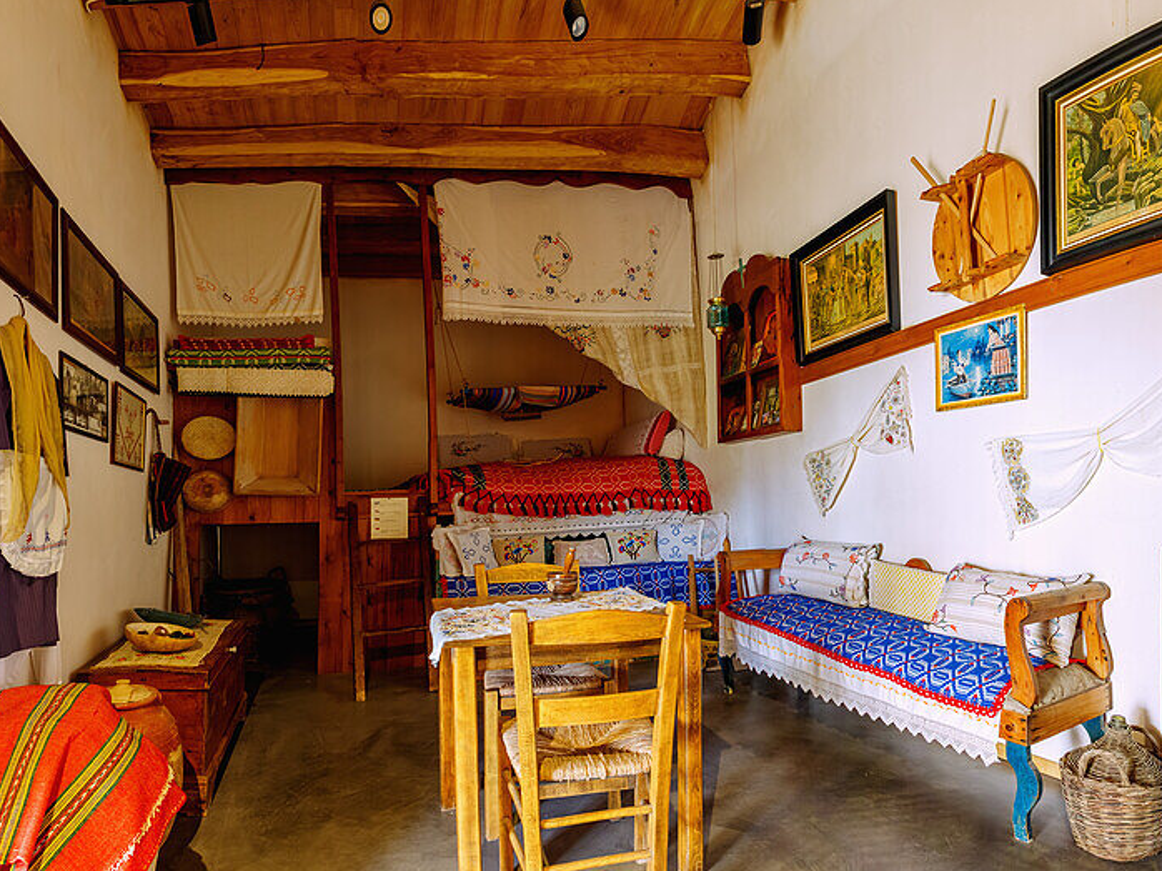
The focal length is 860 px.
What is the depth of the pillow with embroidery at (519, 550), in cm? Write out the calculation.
Edges: (493, 551), (545, 547)
Physical size ~ 36.7 cm
Size in pixels = sqrt((545 - 493)**2 + (551 - 547)**2) = 52 px
Depth = focal length * physical size / size in pixels = 860 * 36.7 / 52 = 607.0 cm
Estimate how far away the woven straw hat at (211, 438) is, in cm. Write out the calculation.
Edges: (179, 437), (235, 437)
Physical size ~ 38.9 cm
Size in pixels = 235 - 179 = 56 px
Depth = focal length * physical size / size in pixels = 860 * 38.9 / 56 = 597.4 cm
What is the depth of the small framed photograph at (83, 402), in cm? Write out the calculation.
Edges: (60, 353), (107, 441)
Physical size ~ 44.8 cm
Size in pixels = sqrt((107 - 60)**2 + (441 - 353)**2) = 100 px
Depth = focal length * physical size / size in pixels = 860 * 44.8 / 100 = 385.3 cm
